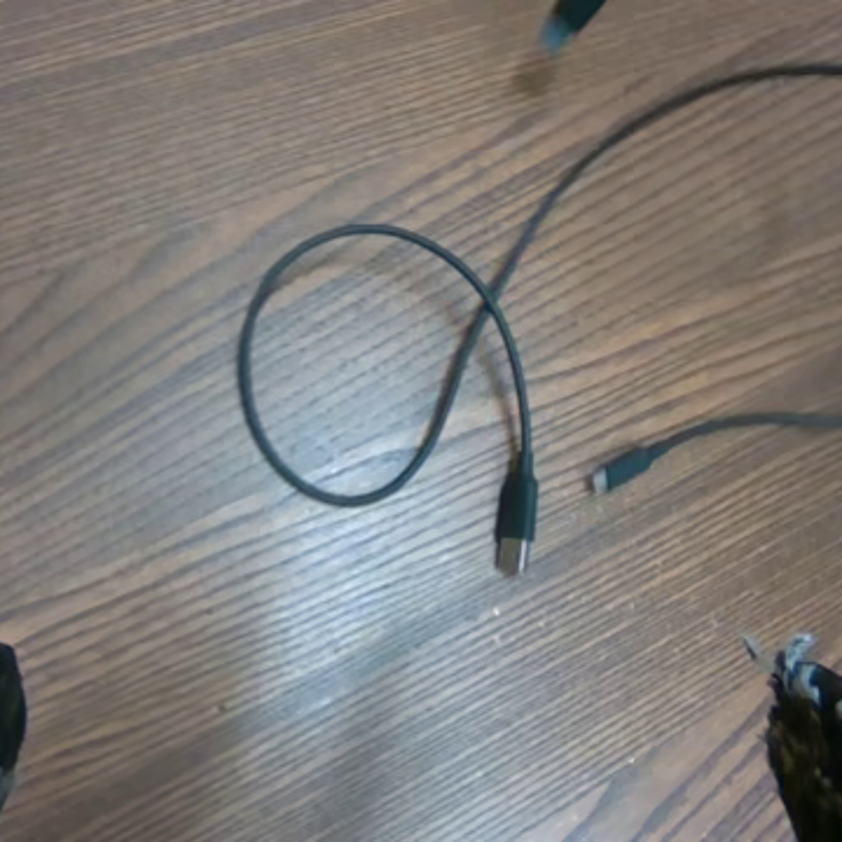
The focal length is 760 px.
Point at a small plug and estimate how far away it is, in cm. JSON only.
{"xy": [520, 487], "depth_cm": 32.4}
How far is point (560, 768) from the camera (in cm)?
30.0
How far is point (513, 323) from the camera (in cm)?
34.7
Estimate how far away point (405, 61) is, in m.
0.373
